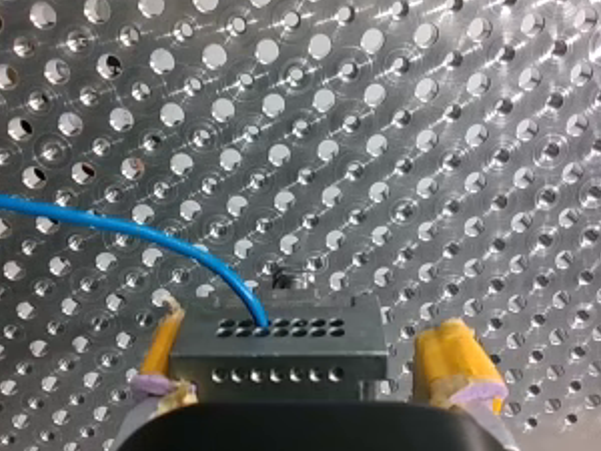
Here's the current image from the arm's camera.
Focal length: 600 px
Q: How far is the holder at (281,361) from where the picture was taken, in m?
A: 0.125 meters
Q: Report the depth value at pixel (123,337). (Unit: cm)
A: 27.8 centimeters
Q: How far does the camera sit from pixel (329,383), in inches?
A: 5.0 inches
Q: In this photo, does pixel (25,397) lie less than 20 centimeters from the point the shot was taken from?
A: no
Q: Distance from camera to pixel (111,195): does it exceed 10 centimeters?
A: yes
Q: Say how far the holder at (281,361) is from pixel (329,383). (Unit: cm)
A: 1.2 centimeters
